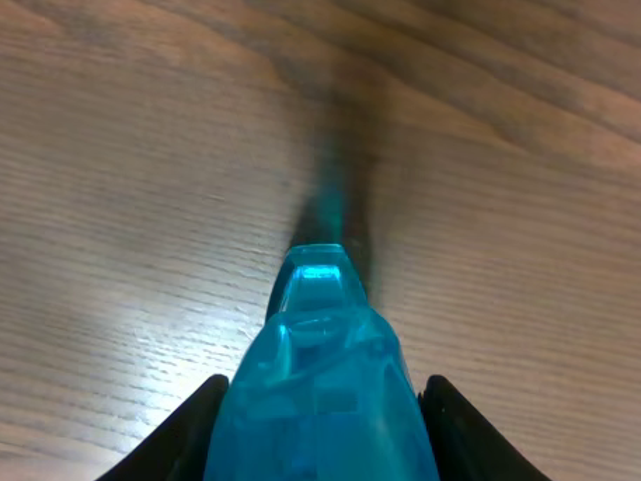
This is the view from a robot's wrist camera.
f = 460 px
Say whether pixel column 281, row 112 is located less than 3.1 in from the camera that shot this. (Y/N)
N

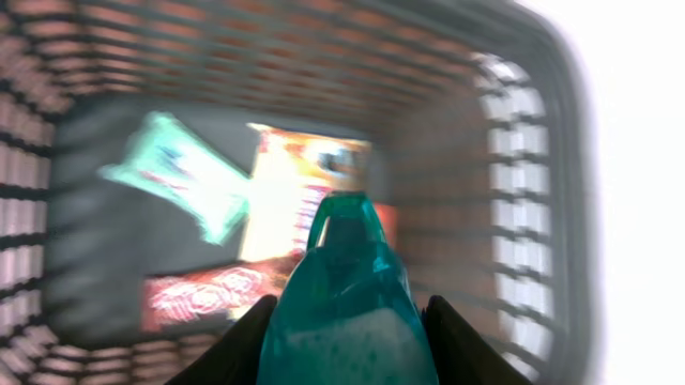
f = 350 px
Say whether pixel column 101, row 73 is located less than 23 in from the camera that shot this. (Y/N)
Y

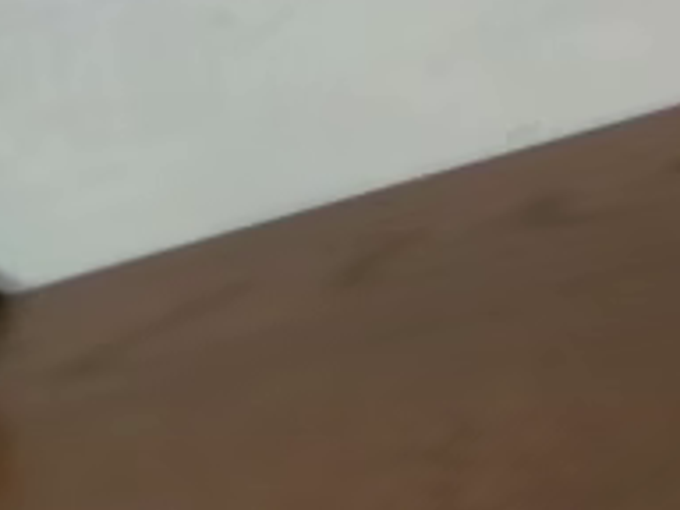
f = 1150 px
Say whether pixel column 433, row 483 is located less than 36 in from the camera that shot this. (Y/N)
Y

